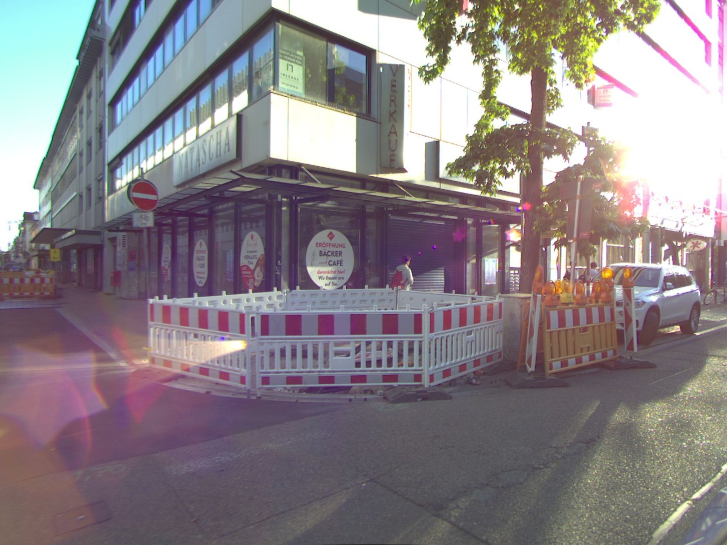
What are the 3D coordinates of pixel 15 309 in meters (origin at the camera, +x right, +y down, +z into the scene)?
(-12.84, 1.32, 16.96)

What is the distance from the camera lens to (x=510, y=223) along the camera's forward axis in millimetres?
15188

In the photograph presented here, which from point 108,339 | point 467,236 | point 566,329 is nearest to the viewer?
point 566,329

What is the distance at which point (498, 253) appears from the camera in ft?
50.8

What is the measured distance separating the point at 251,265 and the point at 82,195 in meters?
27.0

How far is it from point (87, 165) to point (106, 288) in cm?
1055

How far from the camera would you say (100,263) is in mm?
27132

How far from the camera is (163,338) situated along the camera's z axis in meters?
6.57

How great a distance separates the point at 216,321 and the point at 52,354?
4601 millimetres

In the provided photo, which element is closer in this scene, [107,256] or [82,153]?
[107,256]

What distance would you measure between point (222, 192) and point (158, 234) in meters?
9.46

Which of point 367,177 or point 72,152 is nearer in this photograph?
point 367,177

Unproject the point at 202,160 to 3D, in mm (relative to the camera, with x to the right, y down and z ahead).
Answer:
(-4285, -2882, 12102)

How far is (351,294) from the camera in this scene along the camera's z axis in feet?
27.2

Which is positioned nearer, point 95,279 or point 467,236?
point 467,236

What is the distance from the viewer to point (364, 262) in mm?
11409

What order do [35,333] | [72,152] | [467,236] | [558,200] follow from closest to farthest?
[558,200] → [35,333] → [467,236] → [72,152]

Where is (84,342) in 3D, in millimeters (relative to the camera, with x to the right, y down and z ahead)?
(-6012, 1442, 9884)

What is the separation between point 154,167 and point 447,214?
35.4 feet

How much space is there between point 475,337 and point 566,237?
2.47 metres

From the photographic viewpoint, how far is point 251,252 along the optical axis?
11.1 m

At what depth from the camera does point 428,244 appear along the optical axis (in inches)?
516

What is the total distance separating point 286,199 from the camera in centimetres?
1031
